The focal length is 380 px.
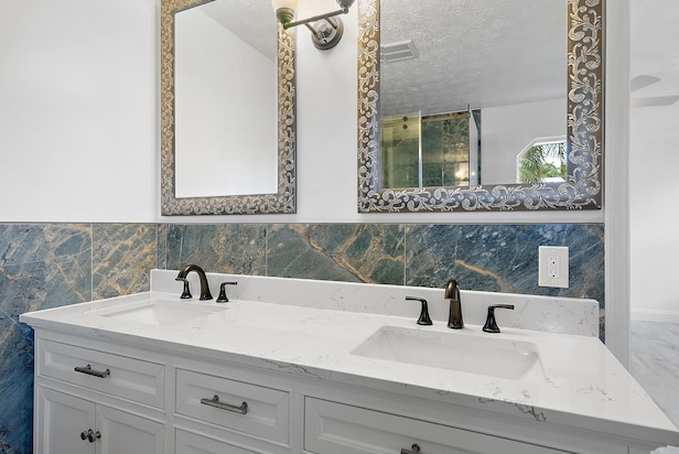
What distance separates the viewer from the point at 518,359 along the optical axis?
1.10 m

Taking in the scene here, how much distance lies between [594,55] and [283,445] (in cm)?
145

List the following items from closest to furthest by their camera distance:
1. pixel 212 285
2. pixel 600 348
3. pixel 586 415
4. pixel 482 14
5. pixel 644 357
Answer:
pixel 586 415, pixel 600 348, pixel 482 14, pixel 212 285, pixel 644 357

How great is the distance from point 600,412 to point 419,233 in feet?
2.59

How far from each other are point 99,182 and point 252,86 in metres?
0.80

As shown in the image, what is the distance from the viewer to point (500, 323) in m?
1.25

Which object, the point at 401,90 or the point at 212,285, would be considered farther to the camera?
the point at 212,285

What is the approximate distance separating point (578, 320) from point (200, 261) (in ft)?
5.09

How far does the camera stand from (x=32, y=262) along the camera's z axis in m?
1.42

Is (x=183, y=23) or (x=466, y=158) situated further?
(x=183, y=23)

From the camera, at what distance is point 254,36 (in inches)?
67.4

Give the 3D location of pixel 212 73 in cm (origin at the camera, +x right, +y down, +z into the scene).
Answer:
(-61, -74, 182)

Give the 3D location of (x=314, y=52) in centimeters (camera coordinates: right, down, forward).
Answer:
(-10, -73, 159)

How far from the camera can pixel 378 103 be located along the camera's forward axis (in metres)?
1.45

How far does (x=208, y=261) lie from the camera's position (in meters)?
1.78

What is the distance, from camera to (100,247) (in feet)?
5.44

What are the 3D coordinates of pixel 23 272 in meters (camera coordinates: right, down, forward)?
(-1.18, 0.17, 1.40)

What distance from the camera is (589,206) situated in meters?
1.18

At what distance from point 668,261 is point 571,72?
5.13 m

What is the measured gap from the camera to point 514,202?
1.26 meters

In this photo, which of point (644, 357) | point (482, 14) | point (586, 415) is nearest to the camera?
point (586, 415)

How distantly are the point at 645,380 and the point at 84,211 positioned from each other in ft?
12.9

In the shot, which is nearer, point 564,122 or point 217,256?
point 564,122
